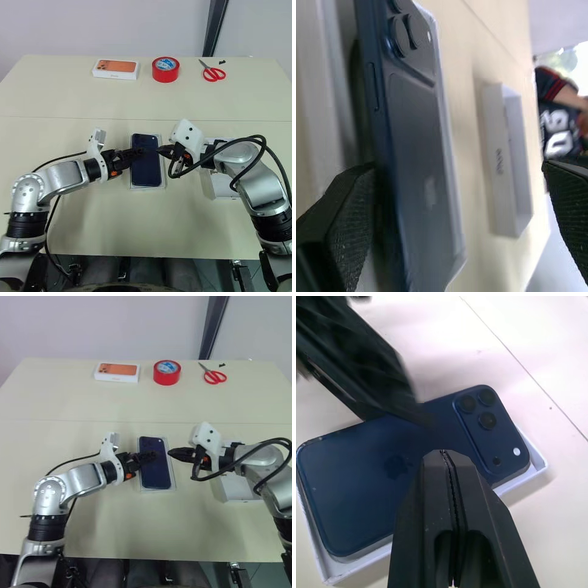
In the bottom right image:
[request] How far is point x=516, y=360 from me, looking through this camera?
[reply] ~30.9 cm
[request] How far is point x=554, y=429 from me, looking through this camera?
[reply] ~25.2 cm
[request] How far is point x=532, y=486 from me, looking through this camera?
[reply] ~20.7 cm
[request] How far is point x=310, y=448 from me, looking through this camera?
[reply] ~14.6 cm
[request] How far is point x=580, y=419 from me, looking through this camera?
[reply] ~26.8 cm
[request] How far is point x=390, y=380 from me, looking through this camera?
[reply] ~11.2 cm
